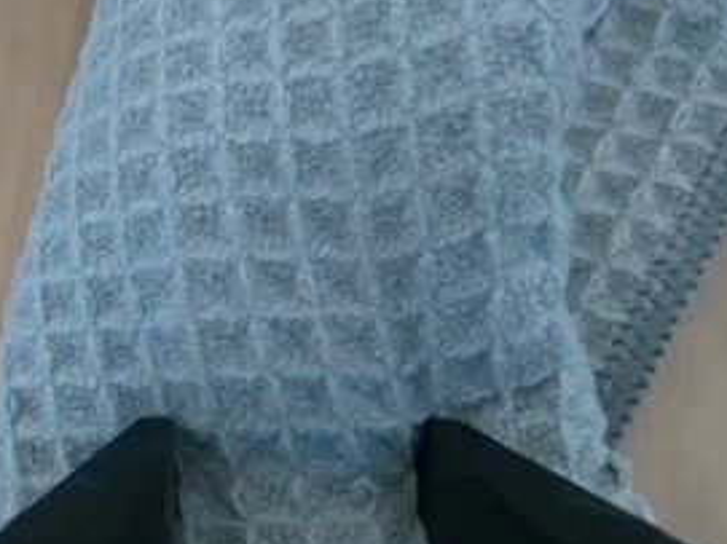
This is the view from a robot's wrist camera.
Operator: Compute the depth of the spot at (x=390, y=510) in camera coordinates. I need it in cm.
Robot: approximately 10.2 cm
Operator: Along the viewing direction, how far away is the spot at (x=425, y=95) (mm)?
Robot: approximately 103 mm
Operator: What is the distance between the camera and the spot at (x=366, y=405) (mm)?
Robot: approximately 101 mm
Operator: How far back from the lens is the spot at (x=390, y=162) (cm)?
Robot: approximately 10.3 cm
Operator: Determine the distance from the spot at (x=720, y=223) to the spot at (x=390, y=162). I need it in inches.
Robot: approximately 1.9 in
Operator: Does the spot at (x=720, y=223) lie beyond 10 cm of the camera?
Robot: yes
